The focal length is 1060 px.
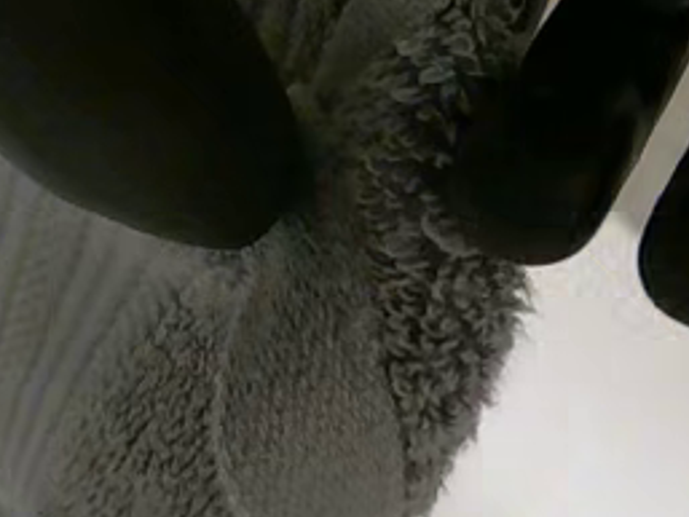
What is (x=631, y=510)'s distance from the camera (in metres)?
0.449

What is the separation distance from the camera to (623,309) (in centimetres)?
60.4

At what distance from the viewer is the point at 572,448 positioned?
0.460 m

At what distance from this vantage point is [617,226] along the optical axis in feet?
2.277

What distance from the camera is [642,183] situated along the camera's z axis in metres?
0.696

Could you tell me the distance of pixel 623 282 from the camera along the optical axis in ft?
2.074
